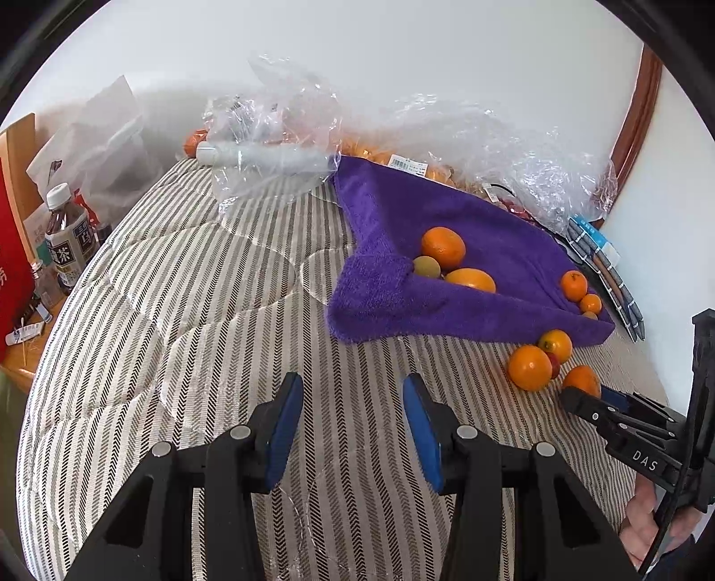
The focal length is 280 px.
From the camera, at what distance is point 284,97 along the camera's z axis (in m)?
0.214

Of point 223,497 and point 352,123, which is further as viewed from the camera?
point 352,123

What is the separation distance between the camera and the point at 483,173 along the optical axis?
15.01 inches

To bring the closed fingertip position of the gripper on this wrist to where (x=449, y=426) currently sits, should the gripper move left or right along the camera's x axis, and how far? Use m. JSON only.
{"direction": "right", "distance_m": 0.031}

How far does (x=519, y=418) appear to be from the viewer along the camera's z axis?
151 millimetres

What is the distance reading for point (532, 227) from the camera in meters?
0.354

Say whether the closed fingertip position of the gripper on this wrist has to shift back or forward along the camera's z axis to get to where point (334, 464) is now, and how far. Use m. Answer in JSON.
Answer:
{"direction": "back", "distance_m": 0.020}

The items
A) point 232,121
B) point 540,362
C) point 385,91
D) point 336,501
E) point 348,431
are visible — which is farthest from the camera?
point 385,91

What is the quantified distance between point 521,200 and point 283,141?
0.382m

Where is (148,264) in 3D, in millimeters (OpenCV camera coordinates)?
(-146, -32, 155)

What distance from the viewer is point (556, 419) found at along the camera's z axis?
0.517 feet

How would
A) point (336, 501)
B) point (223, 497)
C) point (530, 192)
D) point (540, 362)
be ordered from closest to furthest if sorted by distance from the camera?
point (223, 497) → point (336, 501) → point (540, 362) → point (530, 192)

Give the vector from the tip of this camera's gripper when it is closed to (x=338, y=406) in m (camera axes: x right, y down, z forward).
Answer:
(-0.007, 0.014, 0.001)

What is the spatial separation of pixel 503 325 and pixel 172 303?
227 millimetres

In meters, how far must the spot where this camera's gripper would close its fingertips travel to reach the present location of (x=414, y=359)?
0.051

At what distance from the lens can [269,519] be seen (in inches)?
3.31

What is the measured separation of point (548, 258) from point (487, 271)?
187 mm

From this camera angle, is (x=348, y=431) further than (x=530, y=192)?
No

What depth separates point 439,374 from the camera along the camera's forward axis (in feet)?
0.532

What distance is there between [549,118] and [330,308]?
1.799ft

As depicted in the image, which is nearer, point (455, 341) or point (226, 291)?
point (226, 291)

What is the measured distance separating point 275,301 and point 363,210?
10.9cm

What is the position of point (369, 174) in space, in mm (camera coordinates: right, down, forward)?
(17, -141, 261)

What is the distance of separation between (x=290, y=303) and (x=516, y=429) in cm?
17.0

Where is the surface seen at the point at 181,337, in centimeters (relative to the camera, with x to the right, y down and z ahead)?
(-9.5, 1.5, 13.0)

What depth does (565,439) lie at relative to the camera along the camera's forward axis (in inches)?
5.65

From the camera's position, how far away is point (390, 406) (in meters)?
0.138
